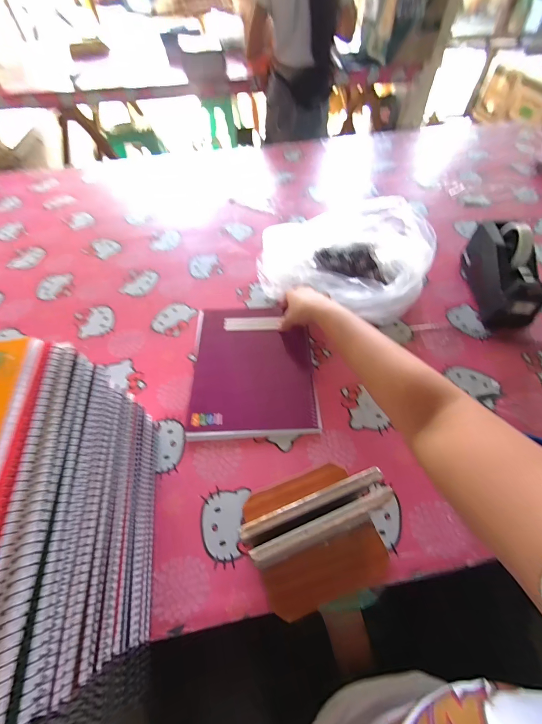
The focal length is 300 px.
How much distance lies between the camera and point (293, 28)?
125.3 cm

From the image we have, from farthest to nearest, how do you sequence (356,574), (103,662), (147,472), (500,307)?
(500,307) → (147,472) → (356,574) → (103,662)

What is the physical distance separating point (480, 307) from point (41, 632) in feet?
2.311

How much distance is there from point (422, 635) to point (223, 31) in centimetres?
283.3

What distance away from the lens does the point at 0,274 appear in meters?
0.681

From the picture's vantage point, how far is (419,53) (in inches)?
60.67

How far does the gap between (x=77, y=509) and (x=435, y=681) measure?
441mm

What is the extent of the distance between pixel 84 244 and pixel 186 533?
0.698m

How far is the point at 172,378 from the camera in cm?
50.9

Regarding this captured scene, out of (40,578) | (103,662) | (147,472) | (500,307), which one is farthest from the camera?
(500,307)

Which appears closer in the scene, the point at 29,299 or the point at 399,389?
the point at 399,389

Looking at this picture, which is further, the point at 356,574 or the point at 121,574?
the point at 356,574

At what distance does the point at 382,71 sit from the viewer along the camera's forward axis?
1610mm

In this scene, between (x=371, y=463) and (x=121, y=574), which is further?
(x=371, y=463)

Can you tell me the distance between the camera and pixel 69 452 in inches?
9.73

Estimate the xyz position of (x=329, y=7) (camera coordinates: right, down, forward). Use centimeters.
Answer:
(23.6, -143.4, 121.9)

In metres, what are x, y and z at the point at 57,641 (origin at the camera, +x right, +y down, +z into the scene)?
(-0.145, 0.190, 0.204)

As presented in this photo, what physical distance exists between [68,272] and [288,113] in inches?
56.06

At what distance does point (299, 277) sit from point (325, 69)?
4.690ft

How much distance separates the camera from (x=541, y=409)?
45.8cm

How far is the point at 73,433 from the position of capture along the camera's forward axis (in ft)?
0.843

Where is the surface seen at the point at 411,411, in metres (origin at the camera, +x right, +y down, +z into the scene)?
(0.146, 0.052, 0.313)

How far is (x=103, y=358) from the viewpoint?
0.529 m
